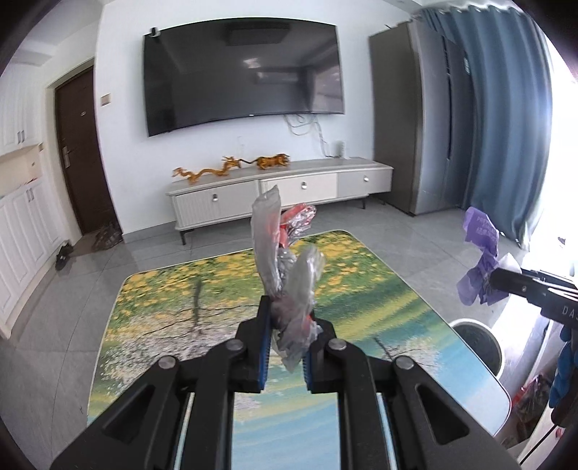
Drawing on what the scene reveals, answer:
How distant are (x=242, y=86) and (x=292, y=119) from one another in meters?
0.487

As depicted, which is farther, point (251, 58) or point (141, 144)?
point (141, 144)

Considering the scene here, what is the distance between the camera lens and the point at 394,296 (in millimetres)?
357

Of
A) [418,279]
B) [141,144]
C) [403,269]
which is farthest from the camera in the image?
[141,144]

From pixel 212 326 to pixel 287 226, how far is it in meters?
0.258

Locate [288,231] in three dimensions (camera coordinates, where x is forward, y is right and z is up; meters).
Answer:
(0.162, 0.002, 0.009)

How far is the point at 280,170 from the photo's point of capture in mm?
1514

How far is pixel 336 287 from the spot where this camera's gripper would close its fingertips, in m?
0.283

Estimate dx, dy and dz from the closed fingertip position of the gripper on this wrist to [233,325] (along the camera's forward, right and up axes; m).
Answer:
(0.204, -0.084, -0.098)

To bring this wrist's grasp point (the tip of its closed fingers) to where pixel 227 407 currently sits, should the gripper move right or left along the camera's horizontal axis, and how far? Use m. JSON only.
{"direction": "left", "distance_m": 0.017}

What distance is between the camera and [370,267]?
0.435 metres

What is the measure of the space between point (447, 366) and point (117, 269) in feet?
5.912

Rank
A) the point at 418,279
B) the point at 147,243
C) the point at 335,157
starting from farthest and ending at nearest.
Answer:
the point at 335,157 > the point at 147,243 > the point at 418,279

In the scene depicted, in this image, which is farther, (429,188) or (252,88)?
(429,188)

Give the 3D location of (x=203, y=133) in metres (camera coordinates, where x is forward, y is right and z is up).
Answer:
(1.415, -0.612, 0.810)

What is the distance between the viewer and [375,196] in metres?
2.075

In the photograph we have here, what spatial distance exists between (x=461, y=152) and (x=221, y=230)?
2291 millimetres

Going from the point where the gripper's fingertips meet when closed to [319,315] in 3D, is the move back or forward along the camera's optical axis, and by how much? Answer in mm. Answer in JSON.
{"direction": "forward", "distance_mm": 212}

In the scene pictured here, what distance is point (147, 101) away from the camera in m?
1.099

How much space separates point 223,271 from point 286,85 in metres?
1.558

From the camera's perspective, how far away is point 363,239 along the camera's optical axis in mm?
1434

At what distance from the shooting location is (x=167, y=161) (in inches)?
56.12

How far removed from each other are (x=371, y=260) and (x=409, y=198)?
1.539m

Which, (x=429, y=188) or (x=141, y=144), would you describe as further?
(x=429, y=188)

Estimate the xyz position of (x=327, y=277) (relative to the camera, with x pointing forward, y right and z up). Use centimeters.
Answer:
(42.2, 8.0, -6.5)

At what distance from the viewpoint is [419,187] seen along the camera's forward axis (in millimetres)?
1532

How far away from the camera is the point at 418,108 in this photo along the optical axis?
123.7 centimetres
